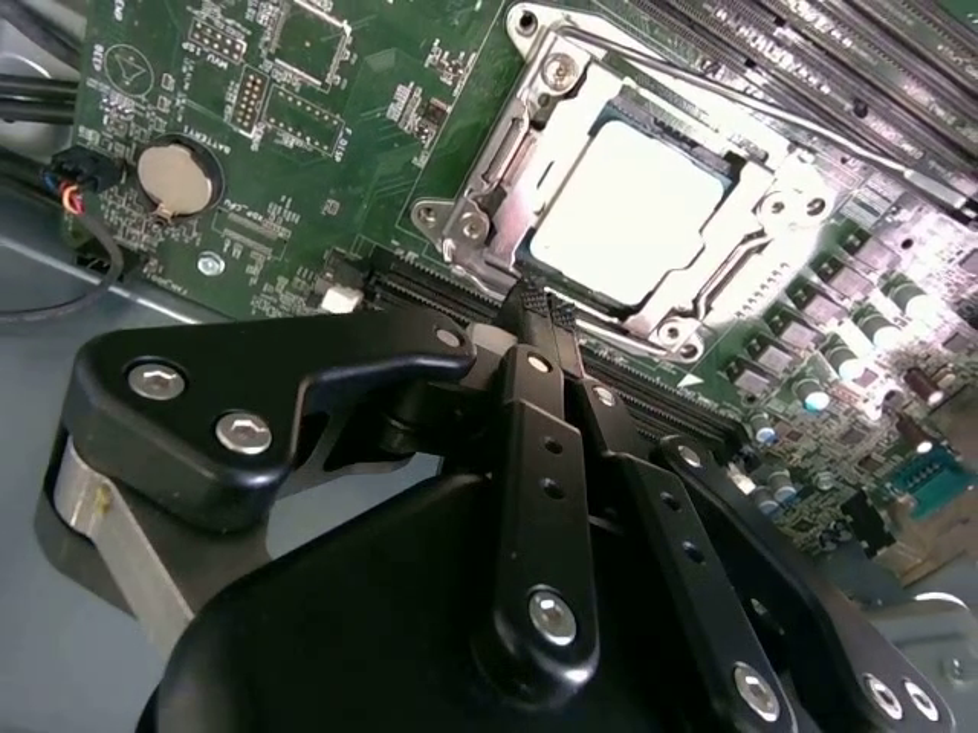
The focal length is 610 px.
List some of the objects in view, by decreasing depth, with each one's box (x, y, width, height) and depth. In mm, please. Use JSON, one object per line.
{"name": "cylindrical capacitor", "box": [750, 487, 29, 28], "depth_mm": 227}
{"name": "cylindrical capacitor", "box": [767, 469, 31, 35], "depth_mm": 222}
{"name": "cylindrical capacitor", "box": [895, 412, 39, 42], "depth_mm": 207}
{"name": "cylindrical capacitor", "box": [749, 414, 29, 32], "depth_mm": 206}
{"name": "cylindrical capacitor", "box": [795, 377, 36, 35], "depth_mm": 197}
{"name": "cylindrical capacitor", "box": [903, 366, 41, 40], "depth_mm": 196}
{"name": "cylindrical capacitor", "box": [824, 344, 41, 38], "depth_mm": 189}
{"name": "cylindrical capacitor", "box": [859, 313, 41, 37], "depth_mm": 182}
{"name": "cylindrical capacitor", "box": [888, 283, 49, 36], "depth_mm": 177}
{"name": "green motherboard", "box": [75, 0, 903, 548], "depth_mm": 161}
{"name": "black cable connector", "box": [47, 145, 78, 49], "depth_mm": 161}

